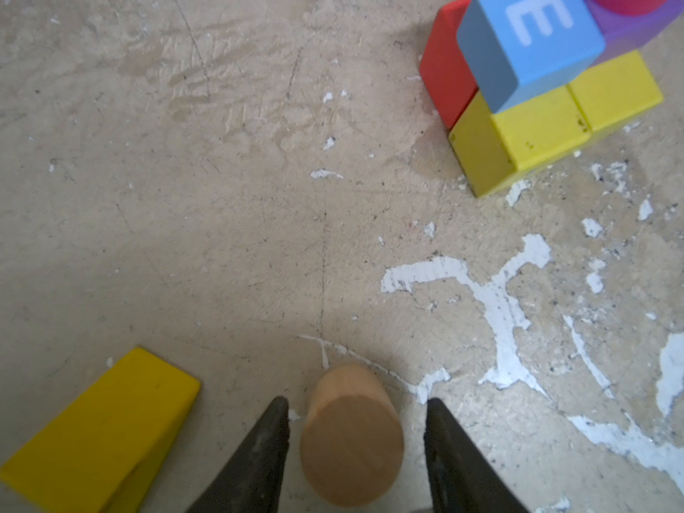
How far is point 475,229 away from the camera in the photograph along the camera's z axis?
117 millimetres

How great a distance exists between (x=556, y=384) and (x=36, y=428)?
195 millimetres

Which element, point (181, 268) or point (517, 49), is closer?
point (517, 49)

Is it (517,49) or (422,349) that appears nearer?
(517,49)

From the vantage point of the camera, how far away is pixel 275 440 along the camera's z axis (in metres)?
0.079

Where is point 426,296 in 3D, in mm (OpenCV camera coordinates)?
(34, 15, 114)

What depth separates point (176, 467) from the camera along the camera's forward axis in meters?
0.108

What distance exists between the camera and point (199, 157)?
12.1 centimetres

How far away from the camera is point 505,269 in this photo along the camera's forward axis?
0.115 metres

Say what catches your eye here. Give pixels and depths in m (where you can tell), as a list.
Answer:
- blue cube (530,48): 0.078 m
- red block (441,75): 0.111 m
- tan cylinder (350,435)

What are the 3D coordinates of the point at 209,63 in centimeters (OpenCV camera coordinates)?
(-5.7, -7.8, 12.6)

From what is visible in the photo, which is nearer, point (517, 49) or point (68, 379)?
point (517, 49)

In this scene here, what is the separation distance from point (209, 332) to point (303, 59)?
0.114m

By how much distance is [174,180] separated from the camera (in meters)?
0.120

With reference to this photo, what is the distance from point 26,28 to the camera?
5.04 inches

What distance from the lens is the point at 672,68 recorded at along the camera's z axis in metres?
0.126

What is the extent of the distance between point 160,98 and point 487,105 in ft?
0.425

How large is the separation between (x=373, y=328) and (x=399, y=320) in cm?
1.1
